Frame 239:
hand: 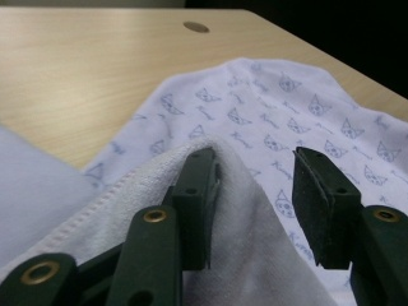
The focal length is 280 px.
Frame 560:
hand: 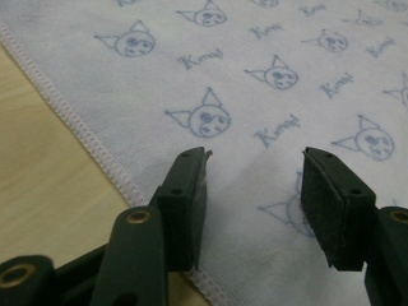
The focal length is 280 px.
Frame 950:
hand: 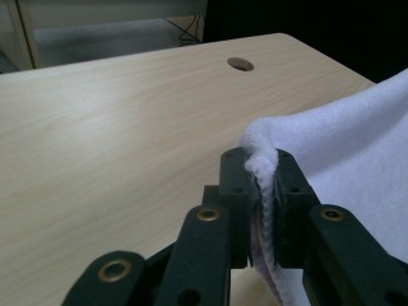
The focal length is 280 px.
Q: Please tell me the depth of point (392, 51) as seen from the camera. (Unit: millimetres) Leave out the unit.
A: 1017
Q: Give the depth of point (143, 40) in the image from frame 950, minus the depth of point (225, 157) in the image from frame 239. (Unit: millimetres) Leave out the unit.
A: 1818
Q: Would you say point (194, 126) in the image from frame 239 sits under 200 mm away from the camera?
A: no
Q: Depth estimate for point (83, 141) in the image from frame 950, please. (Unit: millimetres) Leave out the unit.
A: 288
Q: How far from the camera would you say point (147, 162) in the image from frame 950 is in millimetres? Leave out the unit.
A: 282
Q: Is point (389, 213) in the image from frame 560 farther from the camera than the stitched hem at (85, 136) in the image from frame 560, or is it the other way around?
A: stitched hem at (85, 136) in the image from frame 560
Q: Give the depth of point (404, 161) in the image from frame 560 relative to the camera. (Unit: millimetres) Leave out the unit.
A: 141
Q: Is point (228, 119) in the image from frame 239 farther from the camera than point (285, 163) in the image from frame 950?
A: yes
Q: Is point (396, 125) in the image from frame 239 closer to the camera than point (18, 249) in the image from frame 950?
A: no
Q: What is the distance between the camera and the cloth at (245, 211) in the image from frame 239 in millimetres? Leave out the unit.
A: 100
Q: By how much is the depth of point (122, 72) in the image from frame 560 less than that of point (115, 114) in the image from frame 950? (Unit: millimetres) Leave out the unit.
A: 196
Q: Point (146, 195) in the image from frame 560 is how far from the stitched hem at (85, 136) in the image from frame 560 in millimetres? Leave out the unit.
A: 47
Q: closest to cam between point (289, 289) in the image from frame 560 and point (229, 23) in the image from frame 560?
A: point (289, 289) in the image from frame 560
